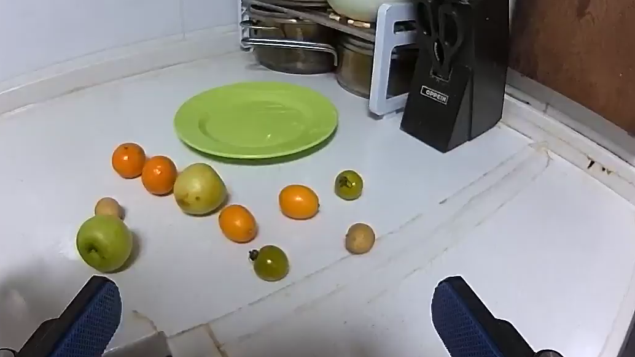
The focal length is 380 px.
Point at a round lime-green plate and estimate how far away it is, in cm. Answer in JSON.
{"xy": [249, 118], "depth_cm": 53.3}
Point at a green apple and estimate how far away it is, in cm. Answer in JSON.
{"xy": [102, 237], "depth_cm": 28.6}
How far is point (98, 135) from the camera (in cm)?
50.9
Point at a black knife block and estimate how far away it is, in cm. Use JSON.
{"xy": [457, 94], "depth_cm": 42.7}
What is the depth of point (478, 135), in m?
0.500
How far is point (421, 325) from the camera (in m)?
0.261
